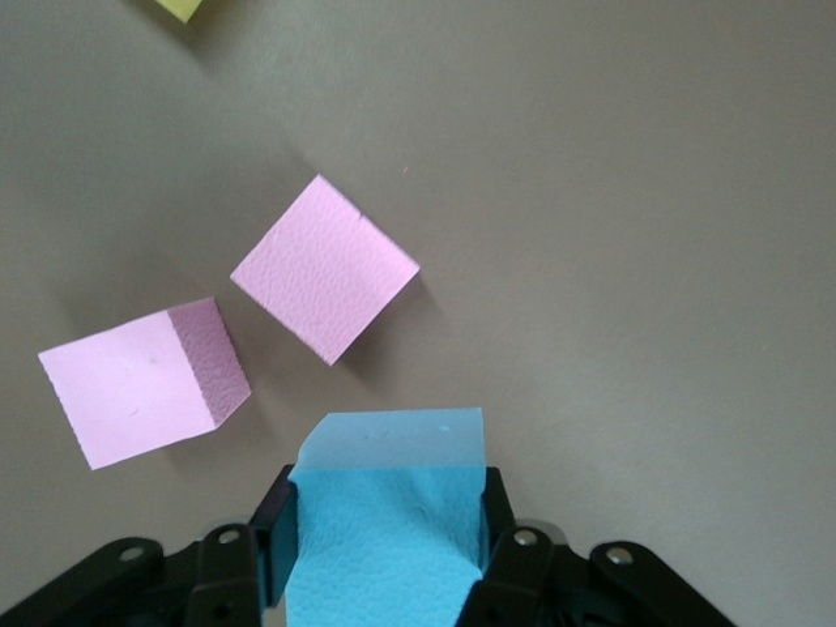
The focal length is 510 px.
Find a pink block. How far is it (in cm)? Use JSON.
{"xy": [146, 384], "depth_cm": 23.1}
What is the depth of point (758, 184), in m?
0.287
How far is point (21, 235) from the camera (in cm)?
27.7
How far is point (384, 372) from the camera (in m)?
0.295
